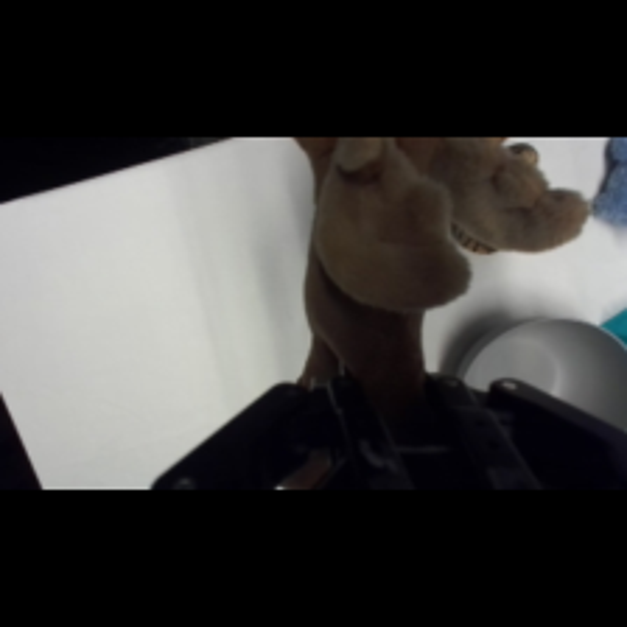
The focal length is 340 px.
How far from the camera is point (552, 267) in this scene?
0.37 m

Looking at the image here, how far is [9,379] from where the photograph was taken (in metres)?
0.44

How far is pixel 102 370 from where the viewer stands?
43.1cm

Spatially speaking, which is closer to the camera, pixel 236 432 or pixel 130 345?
pixel 236 432

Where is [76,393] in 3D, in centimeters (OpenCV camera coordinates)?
(-30.8, 9.8, 43.9)

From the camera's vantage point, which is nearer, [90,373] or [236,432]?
[236,432]

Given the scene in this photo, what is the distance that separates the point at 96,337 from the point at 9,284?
0.396ft

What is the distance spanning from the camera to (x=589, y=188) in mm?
356

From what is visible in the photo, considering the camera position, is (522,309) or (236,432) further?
(522,309)

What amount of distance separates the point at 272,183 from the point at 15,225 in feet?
1.02

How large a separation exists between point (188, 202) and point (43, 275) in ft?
0.67

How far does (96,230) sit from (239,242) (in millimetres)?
169

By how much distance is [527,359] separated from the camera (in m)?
0.39

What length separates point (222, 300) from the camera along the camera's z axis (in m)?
0.40

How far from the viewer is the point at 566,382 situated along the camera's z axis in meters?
0.39

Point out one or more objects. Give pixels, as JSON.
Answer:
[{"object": "deer", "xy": [407, 225]}]

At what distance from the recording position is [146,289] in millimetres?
406

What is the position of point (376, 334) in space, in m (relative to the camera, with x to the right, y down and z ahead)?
(0.021, 0.006, 0.114)
